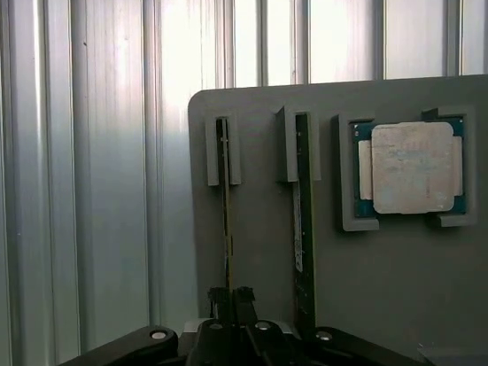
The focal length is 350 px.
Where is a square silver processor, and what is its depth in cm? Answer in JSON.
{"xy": [414, 173], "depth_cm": 16.4}
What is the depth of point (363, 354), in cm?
8.9
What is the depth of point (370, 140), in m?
0.17
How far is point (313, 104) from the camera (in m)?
0.18
